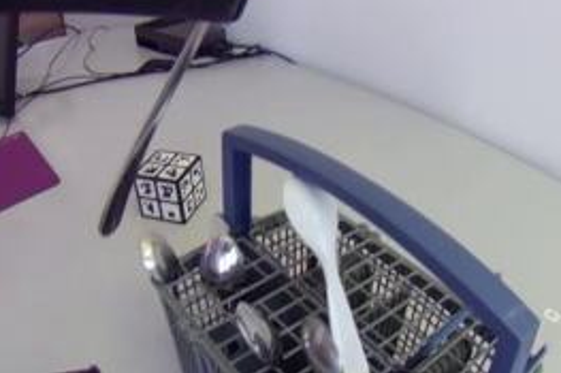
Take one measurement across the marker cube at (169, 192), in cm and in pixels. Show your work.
Actual size ≈ 8.6 cm
Endpoints: (169, 150), (169, 222)
Size in the image = 222 - 150 = 72 px
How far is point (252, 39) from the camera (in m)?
1.03
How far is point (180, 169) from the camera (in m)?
0.54
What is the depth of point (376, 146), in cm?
67.4
